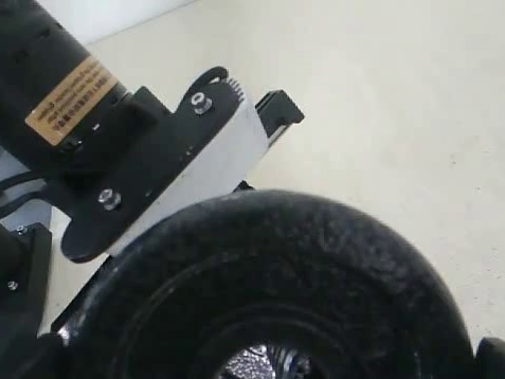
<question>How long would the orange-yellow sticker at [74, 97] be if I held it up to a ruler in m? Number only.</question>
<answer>0.035</answer>
